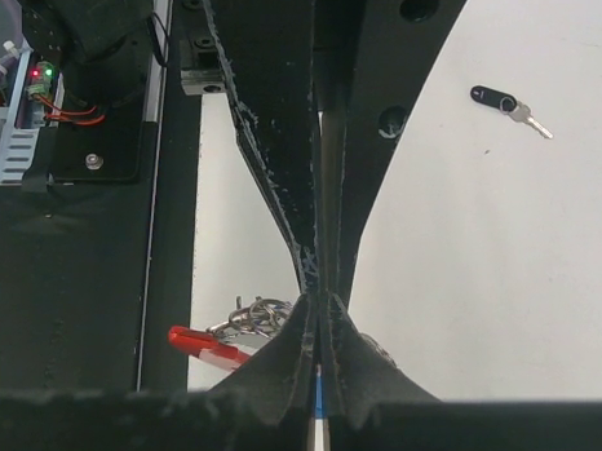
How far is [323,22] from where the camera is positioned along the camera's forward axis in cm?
11.6

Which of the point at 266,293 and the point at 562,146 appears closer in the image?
the point at 266,293

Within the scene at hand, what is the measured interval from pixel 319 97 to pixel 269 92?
1.9 centimetres

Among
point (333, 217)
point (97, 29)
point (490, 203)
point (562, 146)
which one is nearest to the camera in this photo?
point (333, 217)

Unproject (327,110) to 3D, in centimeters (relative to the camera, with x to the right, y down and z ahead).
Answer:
(0.7, -3.0, 13.4)

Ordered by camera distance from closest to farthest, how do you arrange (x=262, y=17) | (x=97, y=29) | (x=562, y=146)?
1. (x=262, y=17)
2. (x=97, y=29)
3. (x=562, y=146)

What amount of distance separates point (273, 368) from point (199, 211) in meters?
0.35

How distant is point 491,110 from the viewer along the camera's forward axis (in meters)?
0.51

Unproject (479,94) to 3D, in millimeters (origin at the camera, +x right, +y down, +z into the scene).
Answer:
(182, -132, 509)

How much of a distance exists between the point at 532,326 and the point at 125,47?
1.327ft

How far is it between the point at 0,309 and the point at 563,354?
439 mm

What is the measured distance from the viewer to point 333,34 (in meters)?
0.12

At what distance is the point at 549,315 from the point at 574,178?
0.15m

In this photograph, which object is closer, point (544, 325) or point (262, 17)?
point (262, 17)

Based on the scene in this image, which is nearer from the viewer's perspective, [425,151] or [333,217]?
[333,217]

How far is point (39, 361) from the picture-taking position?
360 millimetres

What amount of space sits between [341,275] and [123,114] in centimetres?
35.6

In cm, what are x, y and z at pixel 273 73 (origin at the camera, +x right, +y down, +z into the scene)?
(-0.6, -3.3, 11.2)

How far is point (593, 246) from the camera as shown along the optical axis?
0.45m

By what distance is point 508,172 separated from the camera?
0.47 meters

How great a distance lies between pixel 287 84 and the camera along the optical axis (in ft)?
0.38

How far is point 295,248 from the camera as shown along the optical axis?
15.4 centimetres

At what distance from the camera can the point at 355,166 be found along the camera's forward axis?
138mm
